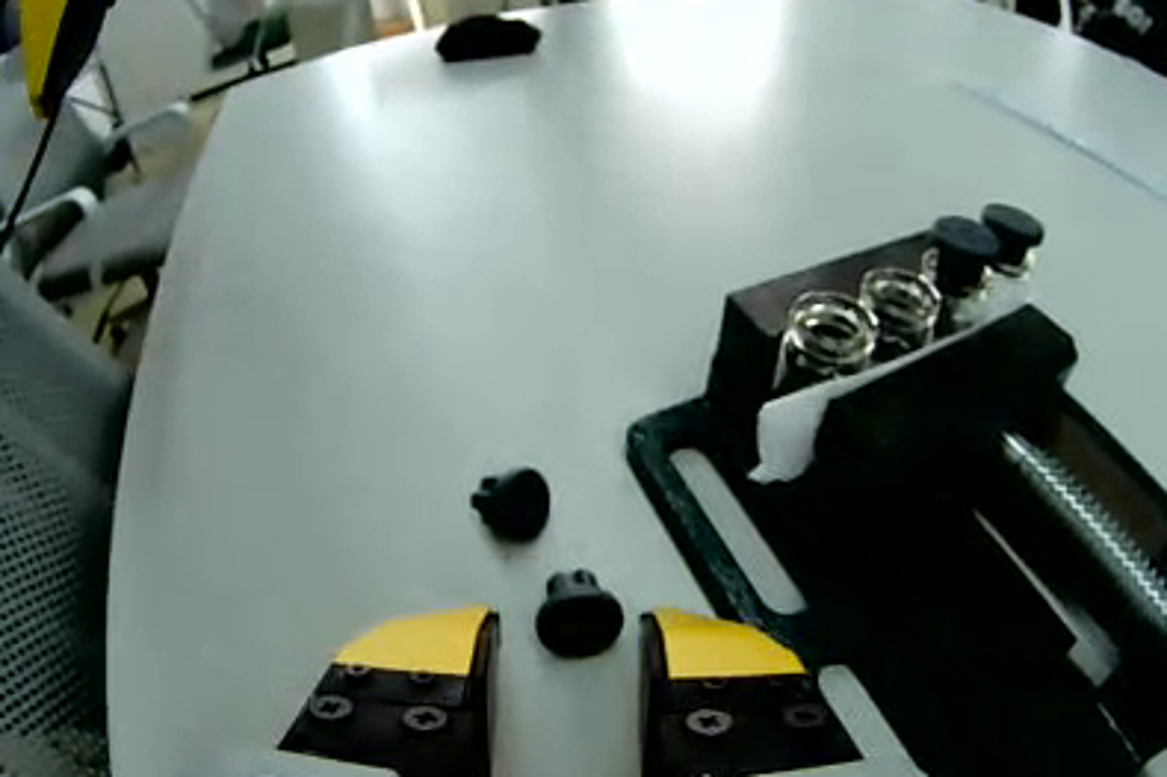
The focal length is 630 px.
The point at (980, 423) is 4.1 centimetres above the table.
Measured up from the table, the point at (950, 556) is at 2.4 centimetres.
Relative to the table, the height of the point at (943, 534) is 2.6 centimetres.
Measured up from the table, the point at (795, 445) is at 3.7 centimetres.
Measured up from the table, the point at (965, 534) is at 2.5 centimetres.
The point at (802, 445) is 3.7 centimetres above the table.
